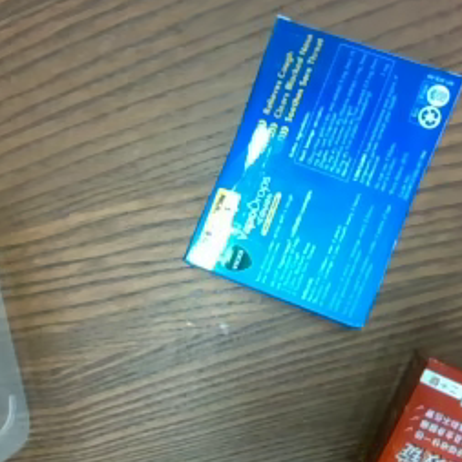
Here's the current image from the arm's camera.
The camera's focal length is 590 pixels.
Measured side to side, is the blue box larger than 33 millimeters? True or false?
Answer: True.
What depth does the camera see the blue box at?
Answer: 247 millimeters.
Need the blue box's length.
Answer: 110 millimeters.
